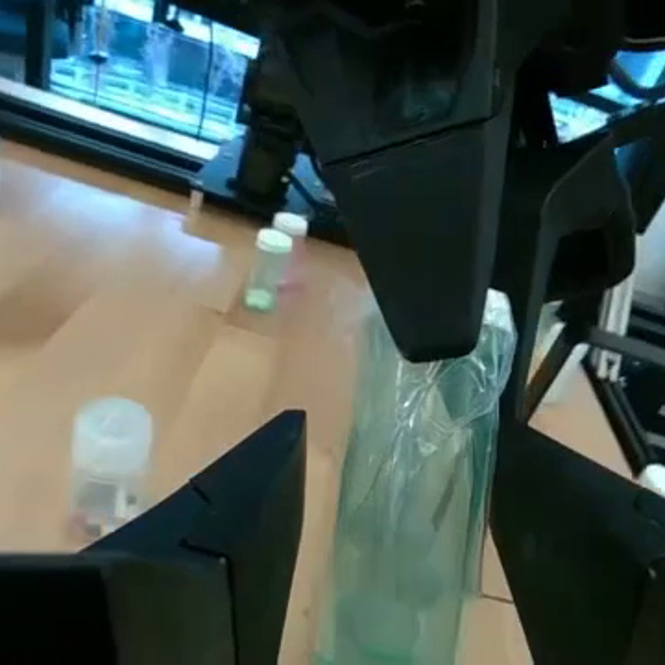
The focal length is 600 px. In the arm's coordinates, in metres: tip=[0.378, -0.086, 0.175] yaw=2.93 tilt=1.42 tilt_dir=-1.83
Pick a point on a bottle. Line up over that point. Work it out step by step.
Bottle: at (420, 470)
Where the gripper would land: (397, 442)
Offset right in the image: about -0.001 m
Offset up in the image: about -0.016 m
Image right, in the arm's axes = (cos(yaw), sin(yaw)) = (cos(2.93), sin(2.93)) = (-0.978, 0.210)
Image up, in the arm's axes = (-sin(yaw), cos(yaw)) = (-0.210, -0.978)
Move = offset right * image right + offset up * image up = -0.001 * (-0.978, 0.210) + (-0.016) * (-0.210, -0.978) = (0.004, 0.015) m
Target = tip + move = (0.378, -0.086) + (0.004, 0.015) = (0.382, -0.071) m
Length of the move = sqrt(0.004^2 + 0.015^2) = 0.016 m
Lined up before the move (within 0.02 m)? 0.016 < 0.02, so yes
